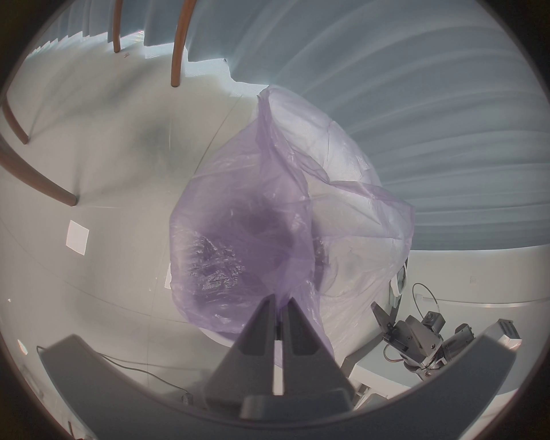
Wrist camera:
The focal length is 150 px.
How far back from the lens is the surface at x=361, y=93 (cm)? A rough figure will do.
Depth: 36 centimeters.
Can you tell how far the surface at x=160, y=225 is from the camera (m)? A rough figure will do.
It's about 0.30 meters away.
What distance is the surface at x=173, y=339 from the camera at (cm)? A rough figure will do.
The surface at x=173, y=339 sits about 28 centimeters away.
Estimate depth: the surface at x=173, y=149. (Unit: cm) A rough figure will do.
Looks like 31 centimeters.
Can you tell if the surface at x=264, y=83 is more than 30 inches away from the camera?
no
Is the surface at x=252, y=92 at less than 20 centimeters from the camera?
no
